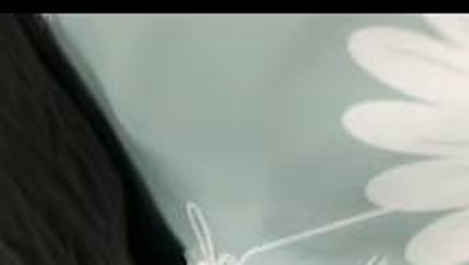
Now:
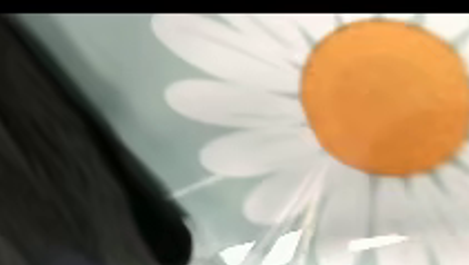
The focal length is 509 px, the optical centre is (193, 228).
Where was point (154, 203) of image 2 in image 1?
moved
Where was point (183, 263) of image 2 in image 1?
moved
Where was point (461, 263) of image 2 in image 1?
out of view
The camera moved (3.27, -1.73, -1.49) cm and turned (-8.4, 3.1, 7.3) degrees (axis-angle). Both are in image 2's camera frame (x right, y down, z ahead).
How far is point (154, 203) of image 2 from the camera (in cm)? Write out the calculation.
In image 1: it moved, so can't triangulate
Depth ≈ 20.9 cm
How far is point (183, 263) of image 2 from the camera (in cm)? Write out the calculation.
In image 1: it moved, so can't triangulate
Depth ≈ 23.0 cm
